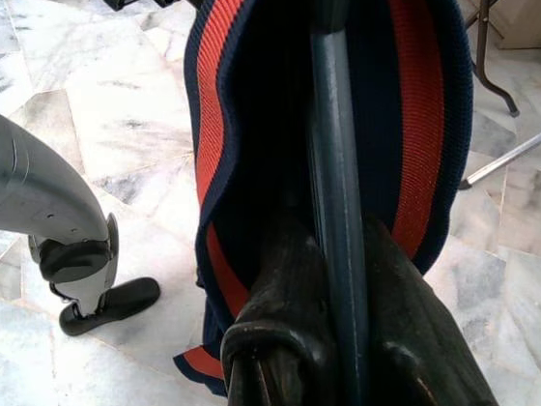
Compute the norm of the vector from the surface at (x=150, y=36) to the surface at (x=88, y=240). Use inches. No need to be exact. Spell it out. Forty-one inches.
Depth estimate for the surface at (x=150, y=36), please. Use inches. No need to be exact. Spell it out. Fifty inches.
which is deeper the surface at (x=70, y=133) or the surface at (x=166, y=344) The surface at (x=70, y=133).
